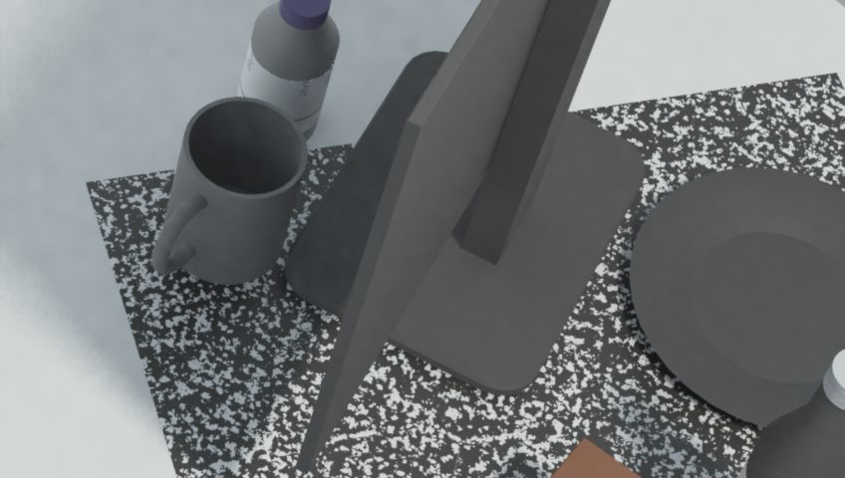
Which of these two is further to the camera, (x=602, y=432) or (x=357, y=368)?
(x=602, y=432)

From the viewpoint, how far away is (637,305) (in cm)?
198.5

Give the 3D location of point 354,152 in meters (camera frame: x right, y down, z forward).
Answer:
(-0.043, -0.054, 2.015)

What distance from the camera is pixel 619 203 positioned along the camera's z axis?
6.670 ft

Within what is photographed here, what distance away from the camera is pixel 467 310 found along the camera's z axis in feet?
6.44

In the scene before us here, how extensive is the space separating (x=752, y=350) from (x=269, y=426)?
0.31 m

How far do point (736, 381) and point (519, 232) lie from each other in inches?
6.47

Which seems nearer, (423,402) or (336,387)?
(336,387)

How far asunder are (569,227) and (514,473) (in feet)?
0.59

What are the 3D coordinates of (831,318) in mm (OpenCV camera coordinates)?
(257, 50, 2022)

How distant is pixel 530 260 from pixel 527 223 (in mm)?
28

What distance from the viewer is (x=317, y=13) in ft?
6.33

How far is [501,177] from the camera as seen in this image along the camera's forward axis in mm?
1922

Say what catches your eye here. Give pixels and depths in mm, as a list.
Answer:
- monitor (502, 232): 1960 mm
- mug (224, 219): 1897 mm

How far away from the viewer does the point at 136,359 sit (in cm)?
191.0

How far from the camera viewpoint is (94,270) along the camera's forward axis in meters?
1.94

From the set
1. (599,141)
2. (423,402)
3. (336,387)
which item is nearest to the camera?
(336,387)

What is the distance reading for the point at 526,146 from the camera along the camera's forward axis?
1891 millimetres
